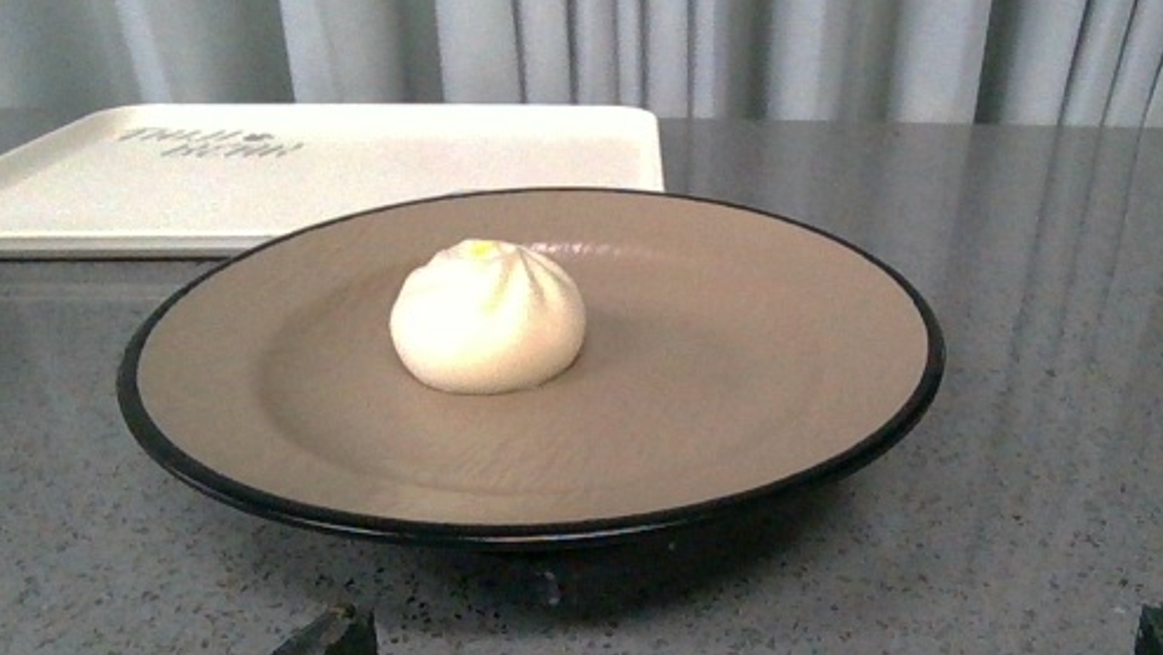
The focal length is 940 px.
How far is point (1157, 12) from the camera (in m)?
0.64
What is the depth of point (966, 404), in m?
0.32
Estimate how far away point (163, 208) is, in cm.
49.2
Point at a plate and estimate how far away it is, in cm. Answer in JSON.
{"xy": [756, 359], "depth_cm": 29.3}
